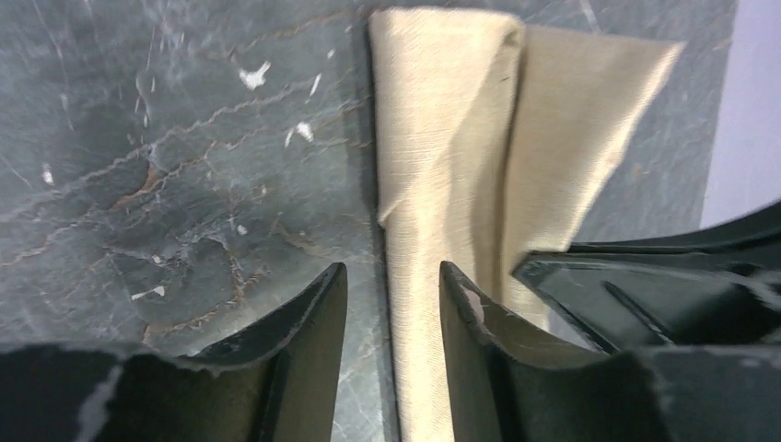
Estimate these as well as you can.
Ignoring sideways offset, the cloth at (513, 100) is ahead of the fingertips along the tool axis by 8.6 cm.
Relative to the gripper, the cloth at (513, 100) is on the right.
